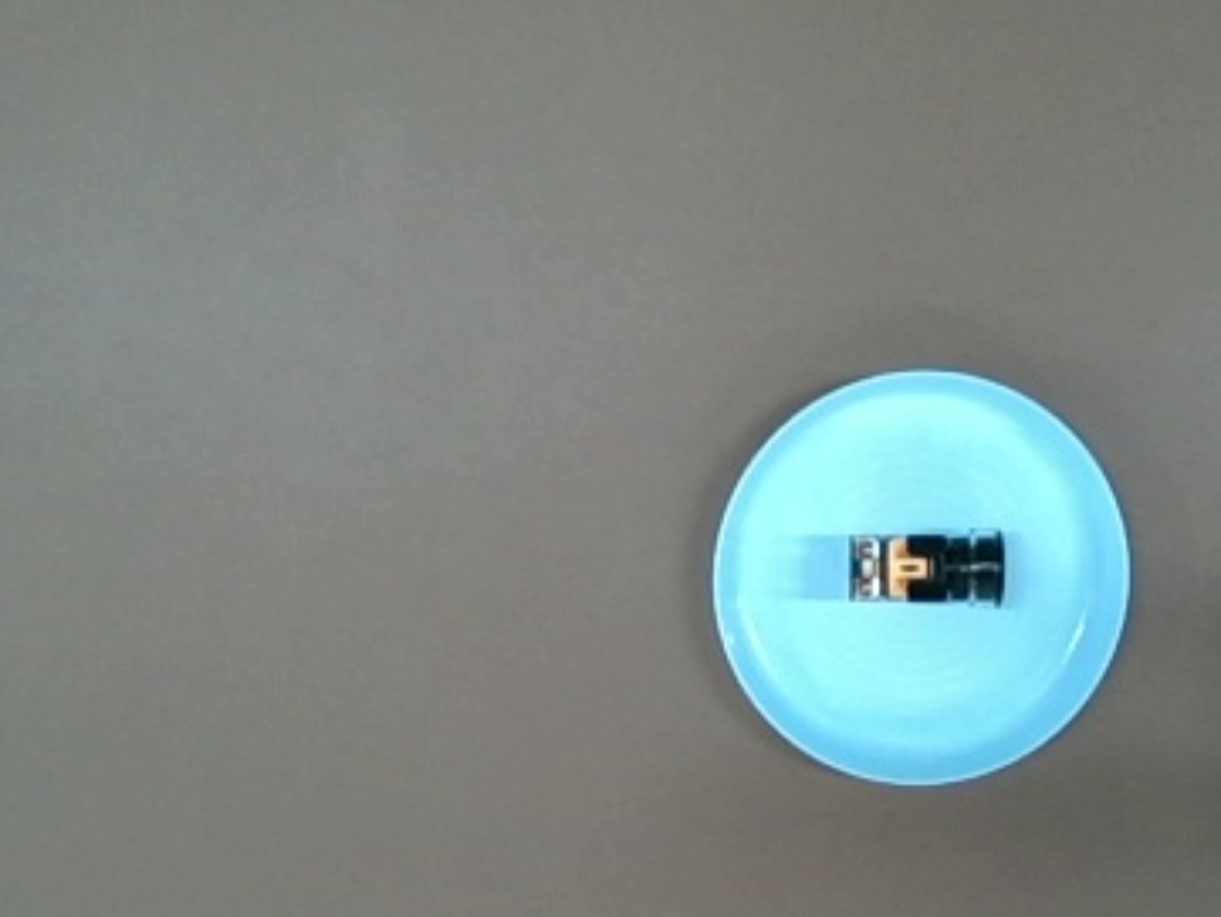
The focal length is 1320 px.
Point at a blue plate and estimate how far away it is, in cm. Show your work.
Position in the image: (894, 691)
Endpoints: (715, 578), (1127, 578)
Span in the image = 1127 - 715 = 412 px
True span ≈ 18.6 cm
Distance = focal length × true span / span in the image = 1320 × 18.6 / 412 = 59.6 cm
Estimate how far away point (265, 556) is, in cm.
60.1
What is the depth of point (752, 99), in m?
0.580
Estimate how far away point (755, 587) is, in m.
0.600
